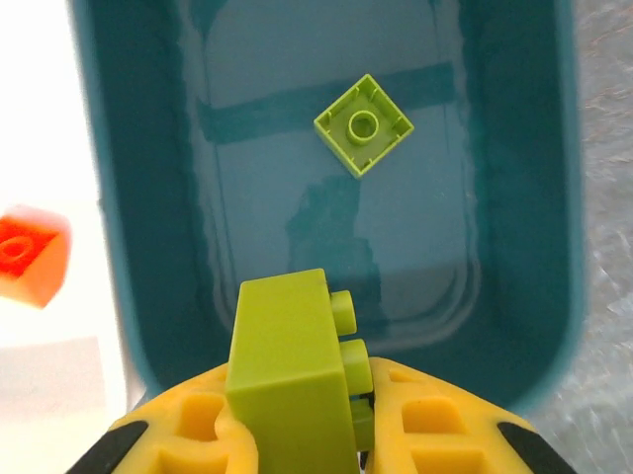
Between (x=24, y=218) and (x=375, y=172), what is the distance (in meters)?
0.184

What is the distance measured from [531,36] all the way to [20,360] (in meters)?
0.287

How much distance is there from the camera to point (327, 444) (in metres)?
0.065

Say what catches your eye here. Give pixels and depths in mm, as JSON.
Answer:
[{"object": "dark teal tub", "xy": [129, 198], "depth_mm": 142}, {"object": "lime brick", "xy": [281, 345], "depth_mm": 67}]

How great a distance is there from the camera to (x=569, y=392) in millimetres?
203

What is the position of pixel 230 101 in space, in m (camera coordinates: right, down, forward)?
(-0.044, -0.066, 0.191)

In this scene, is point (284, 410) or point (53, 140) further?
point (53, 140)

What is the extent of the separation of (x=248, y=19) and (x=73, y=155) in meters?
0.113

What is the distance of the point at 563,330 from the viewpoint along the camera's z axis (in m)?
0.136

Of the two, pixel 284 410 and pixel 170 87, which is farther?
pixel 170 87

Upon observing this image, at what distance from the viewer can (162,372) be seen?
14.6cm

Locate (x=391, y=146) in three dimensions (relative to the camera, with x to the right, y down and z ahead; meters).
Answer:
(0.031, -0.038, 0.168)

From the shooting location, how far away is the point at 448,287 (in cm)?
19.5

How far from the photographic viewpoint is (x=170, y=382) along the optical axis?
5.80 inches

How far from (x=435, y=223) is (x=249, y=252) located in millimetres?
95

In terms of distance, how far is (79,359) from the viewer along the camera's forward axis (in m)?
0.207

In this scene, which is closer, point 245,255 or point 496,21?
point 496,21

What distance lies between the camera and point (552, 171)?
0.445 feet
